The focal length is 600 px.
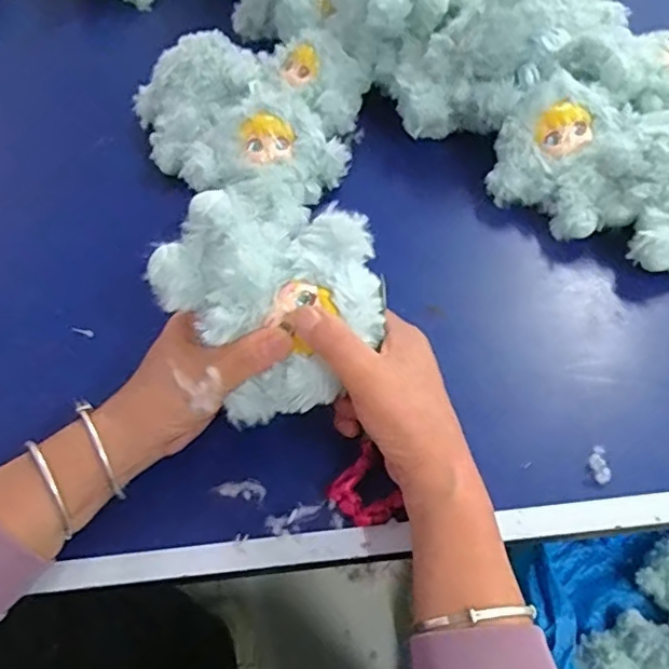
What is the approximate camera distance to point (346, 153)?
1.819 feet

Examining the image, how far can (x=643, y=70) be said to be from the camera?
512 mm

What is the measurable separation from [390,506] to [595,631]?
22.93 inches

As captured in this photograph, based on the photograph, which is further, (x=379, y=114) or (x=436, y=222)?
(x=379, y=114)

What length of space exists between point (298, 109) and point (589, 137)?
0.784 ft

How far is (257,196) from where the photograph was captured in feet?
1.622

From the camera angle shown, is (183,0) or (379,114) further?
(183,0)

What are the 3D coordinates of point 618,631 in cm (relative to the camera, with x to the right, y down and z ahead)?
(38.7, 40.5, 77.5)

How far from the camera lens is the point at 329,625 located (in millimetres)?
826

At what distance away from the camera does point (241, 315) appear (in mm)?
352

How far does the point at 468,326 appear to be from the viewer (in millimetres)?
456

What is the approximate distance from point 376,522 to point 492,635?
0.103 m

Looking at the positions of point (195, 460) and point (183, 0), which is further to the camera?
point (183, 0)

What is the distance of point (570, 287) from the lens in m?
0.479

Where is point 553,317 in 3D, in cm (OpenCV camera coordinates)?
(16.7, -1.1, 46.1)

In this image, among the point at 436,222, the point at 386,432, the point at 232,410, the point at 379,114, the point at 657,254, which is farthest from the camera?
the point at 379,114

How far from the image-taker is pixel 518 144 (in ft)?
1.670

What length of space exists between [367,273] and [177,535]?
210 millimetres

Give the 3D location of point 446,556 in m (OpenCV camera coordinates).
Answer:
(0.060, 0.120, 0.313)

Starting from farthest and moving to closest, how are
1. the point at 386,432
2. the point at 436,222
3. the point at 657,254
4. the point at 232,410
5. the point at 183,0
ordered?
the point at 183,0
the point at 436,222
the point at 657,254
the point at 232,410
the point at 386,432

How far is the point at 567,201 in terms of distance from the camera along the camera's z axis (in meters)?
0.486

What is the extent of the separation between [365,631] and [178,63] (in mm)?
735

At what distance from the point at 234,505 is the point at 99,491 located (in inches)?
3.33
